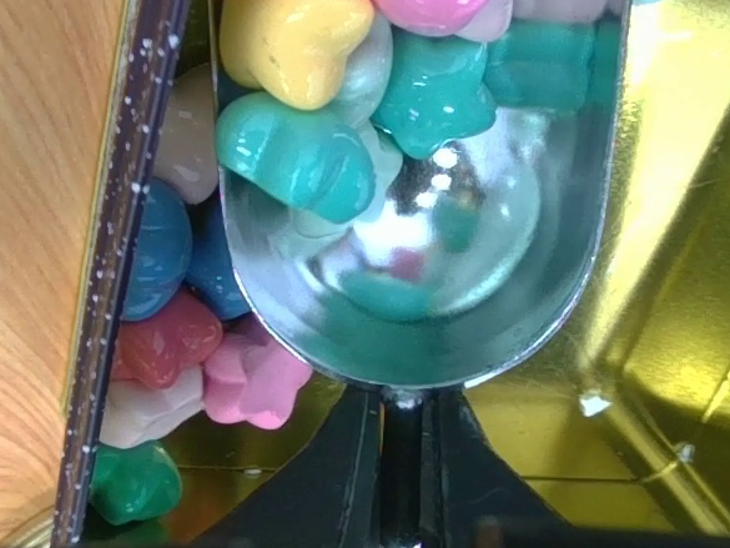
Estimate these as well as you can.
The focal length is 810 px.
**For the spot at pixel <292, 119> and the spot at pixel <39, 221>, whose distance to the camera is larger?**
The spot at pixel <39, 221>

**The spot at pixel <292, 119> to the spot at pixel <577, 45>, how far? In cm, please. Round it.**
4 centimetres

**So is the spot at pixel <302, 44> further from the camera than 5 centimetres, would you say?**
Yes

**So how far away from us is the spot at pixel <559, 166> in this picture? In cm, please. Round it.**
12 centimetres

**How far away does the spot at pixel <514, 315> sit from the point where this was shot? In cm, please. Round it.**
12 centimetres

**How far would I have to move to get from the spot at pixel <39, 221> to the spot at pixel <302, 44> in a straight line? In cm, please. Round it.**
7 centimetres

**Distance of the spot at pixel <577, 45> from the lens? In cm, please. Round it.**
11 centimetres

